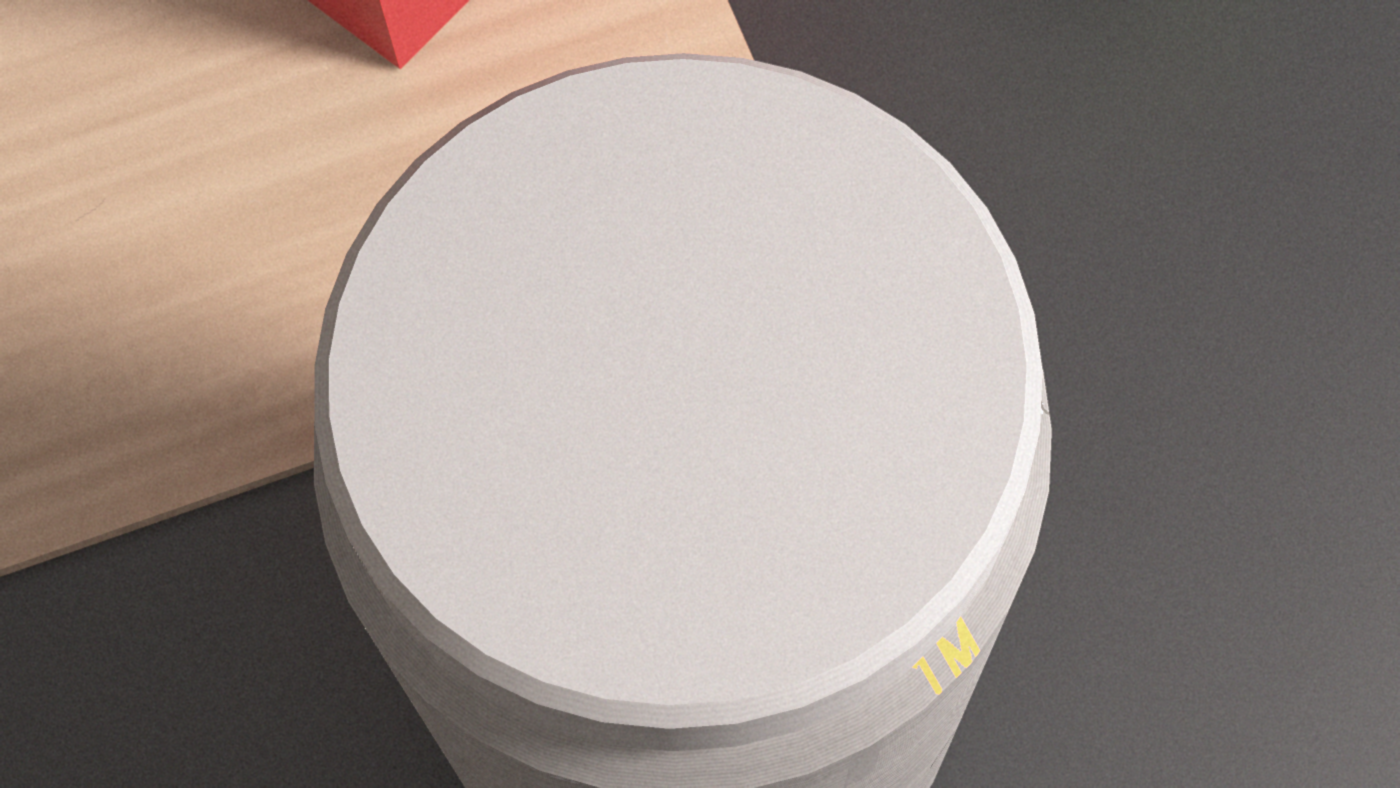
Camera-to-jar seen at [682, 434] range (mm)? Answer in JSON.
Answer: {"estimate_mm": 224}
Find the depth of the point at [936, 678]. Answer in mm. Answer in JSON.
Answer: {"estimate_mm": 233}
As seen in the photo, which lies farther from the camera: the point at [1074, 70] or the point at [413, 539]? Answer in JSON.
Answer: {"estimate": "point at [1074, 70]"}
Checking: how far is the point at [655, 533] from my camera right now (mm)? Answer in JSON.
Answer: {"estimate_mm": 220}
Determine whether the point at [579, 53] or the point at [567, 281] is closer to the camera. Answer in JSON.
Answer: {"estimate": "point at [567, 281]"}
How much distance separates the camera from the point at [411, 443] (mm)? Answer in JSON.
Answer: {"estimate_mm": 224}
